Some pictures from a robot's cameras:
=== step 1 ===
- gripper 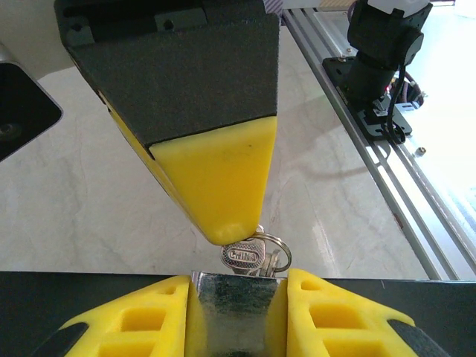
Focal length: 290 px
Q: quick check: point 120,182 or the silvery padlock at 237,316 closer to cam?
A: the silvery padlock at 237,316
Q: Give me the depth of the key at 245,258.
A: 96 mm
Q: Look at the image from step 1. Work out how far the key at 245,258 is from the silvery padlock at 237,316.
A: 20 mm
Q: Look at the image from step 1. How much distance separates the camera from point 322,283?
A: 81 mm
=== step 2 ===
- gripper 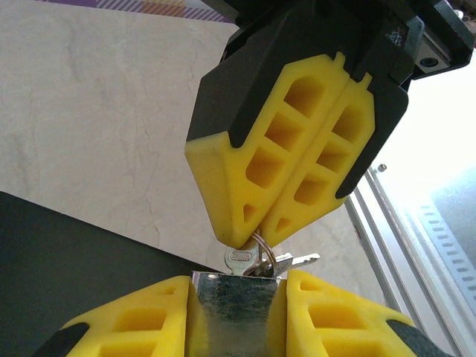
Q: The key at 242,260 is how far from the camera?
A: 93 mm
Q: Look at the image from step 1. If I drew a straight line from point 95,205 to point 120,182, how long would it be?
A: 40 mm
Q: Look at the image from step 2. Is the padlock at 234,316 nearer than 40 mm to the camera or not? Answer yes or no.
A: no
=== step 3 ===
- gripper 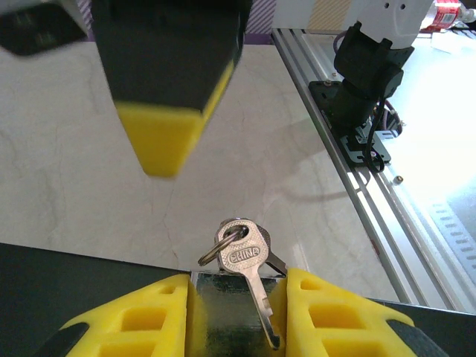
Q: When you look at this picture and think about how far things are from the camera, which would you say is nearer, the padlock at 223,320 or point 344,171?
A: the padlock at 223,320
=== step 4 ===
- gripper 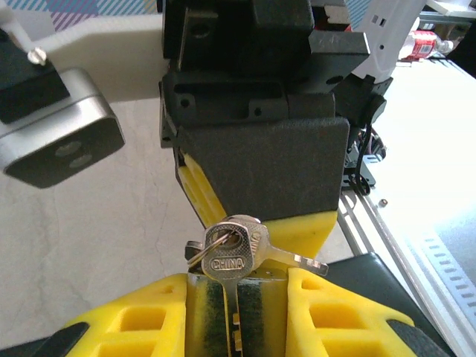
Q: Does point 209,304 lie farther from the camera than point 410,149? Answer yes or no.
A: no
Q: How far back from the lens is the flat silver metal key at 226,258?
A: 79 mm
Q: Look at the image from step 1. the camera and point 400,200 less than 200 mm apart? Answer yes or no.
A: no
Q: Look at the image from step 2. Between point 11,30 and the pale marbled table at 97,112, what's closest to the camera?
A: the pale marbled table at 97,112
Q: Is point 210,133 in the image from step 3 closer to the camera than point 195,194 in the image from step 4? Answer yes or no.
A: no
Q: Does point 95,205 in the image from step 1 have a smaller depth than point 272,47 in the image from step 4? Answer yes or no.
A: no
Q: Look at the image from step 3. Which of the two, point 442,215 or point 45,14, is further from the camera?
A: point 442,215
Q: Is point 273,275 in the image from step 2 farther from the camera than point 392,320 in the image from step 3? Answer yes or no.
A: yes
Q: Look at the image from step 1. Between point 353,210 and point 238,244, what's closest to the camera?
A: point 238,244
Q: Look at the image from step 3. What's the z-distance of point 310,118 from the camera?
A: 488 mm
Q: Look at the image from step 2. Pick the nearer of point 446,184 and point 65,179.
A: point 65,179
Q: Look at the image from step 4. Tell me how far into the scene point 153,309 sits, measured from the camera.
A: 69 mm
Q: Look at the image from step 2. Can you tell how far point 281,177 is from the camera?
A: 87 mm
